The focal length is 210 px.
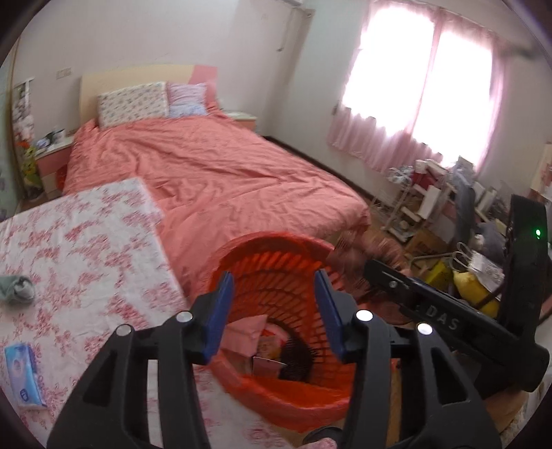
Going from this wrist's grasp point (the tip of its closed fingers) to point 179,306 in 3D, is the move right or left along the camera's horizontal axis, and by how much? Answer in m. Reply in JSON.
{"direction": "left", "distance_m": 0.099}

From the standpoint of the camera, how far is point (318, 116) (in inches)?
94.70

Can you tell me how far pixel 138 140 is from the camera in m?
1.125

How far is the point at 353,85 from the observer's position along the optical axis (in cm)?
189.6

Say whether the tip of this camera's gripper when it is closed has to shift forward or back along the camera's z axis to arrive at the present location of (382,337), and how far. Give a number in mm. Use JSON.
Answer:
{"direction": "back", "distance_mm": 68}

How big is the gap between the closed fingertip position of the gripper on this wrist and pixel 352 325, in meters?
0.064

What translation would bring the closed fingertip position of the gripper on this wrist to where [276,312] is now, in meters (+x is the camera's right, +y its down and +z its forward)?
(0.004, 0.145, 0.285)

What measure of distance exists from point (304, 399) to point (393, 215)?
1962mm

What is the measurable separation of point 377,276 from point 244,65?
2762mm

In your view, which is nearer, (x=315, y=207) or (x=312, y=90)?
(x=315, y=207)

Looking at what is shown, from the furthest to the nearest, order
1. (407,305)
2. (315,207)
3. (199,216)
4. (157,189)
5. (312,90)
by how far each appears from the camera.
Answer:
(312,90) → (315,207) → (157,189) → (199,216) → (407,305)

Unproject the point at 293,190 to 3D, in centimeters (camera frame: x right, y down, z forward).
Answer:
(8.6, -16.1, 96.7)

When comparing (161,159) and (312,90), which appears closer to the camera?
(161,159)

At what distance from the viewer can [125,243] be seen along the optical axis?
9.16 inches

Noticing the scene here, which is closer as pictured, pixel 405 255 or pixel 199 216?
pixel 199 216

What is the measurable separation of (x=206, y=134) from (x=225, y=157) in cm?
44.4

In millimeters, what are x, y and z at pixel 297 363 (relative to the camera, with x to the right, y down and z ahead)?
(44, 269, 349)

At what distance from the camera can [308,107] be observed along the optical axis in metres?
2.453

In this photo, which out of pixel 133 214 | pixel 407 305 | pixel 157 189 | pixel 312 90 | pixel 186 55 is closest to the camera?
pixel 407 305

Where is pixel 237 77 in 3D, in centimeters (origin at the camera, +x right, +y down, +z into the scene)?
(-45.4, -179.5, 208.1)

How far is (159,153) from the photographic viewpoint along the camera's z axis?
3.426ft

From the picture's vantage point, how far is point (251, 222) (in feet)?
2.342

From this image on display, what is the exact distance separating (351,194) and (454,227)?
1.095m

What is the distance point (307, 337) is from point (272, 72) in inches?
118.55

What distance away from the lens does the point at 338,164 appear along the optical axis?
96.50 inches

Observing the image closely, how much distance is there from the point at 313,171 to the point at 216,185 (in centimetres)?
61.0

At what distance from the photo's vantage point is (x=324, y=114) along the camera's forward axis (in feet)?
7.671
